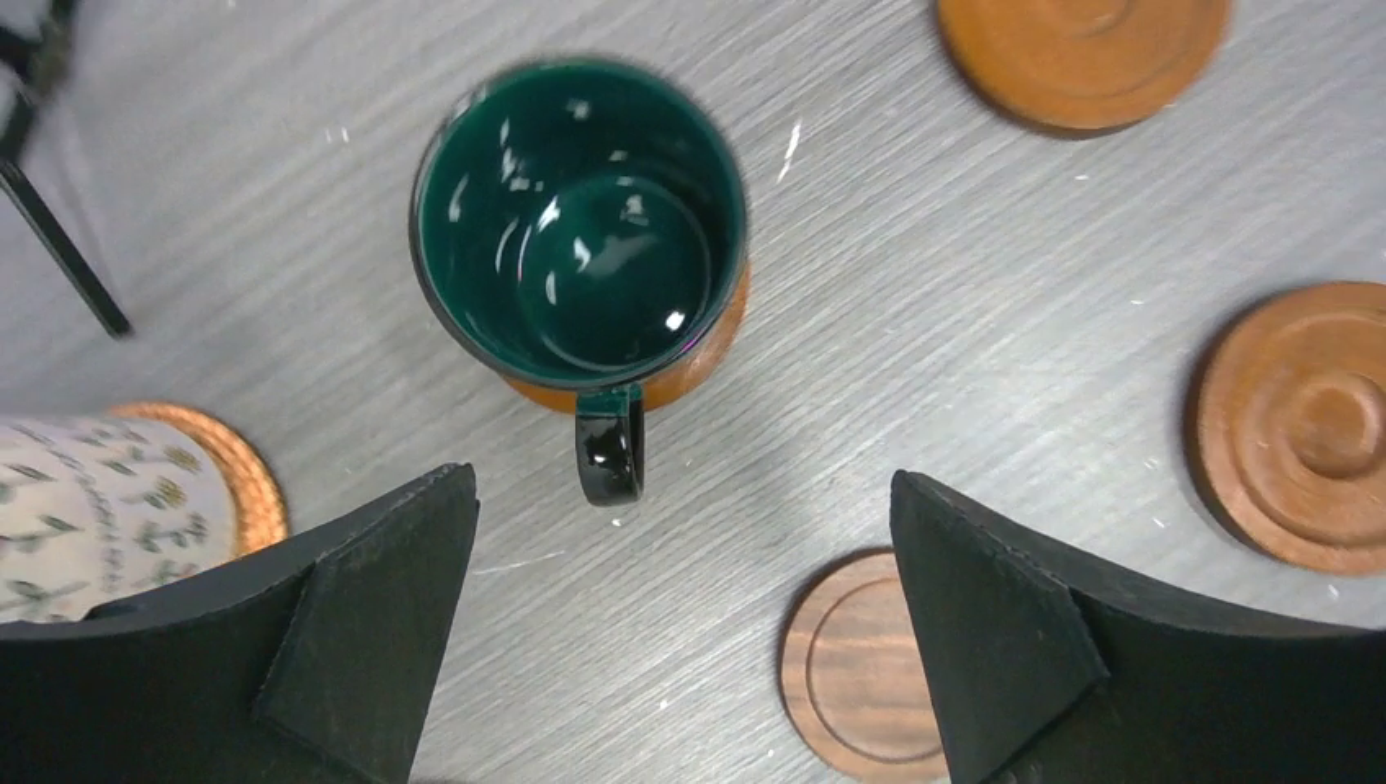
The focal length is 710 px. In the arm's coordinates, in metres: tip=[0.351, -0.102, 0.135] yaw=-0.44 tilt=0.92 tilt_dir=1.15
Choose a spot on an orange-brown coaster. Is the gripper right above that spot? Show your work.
Orange-brown coaster: pixel (1292, 391)
Going straight down, the gripper lands at: (694, 458)
Offset right in the picture ≈ 0.225 m
Offset up in the picture ≈ 0.025 m
Picture right, in the arm's axes = (cos(yaw), sin(yaw)) = (cos(-0.44), sin(-0.44)) = (0.905, -0.426)
Picture up, in the arm's axes = (-sin(yaw), cos(yaw)) = (0.426, 0.905)
Move = offset right × picture right + offset up × picture up = 0.225 × (0.905, -0.426) + 0.025 × (0.426, 0.905) = (0.214, -0.073) m
Goal = tip + move = (0.351, -0.102) + (0.214, -0.073) = (0.565, -0.175) m
Length of the move = √(0.214² + (-0.073)²) = 0.226 m
Lined up (within 0.02 m)? 0.226 ≥ 0.02, so no
